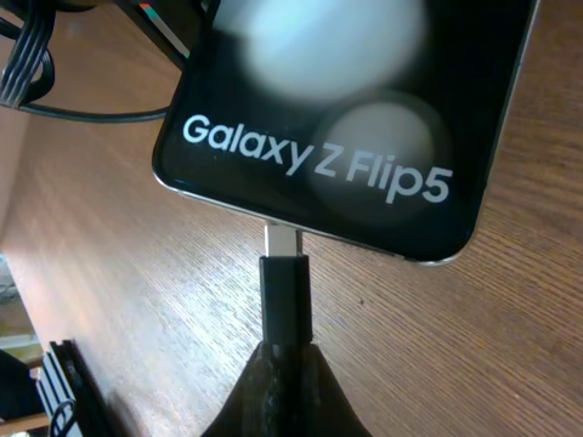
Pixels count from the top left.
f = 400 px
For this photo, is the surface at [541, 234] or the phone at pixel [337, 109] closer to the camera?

The phone at pixel [337, 109]

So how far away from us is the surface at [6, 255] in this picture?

64.1 centimeters

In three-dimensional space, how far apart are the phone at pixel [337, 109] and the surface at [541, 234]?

12.1 centimeters

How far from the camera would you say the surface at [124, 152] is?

39.9 centimeters

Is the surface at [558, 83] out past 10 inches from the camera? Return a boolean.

False

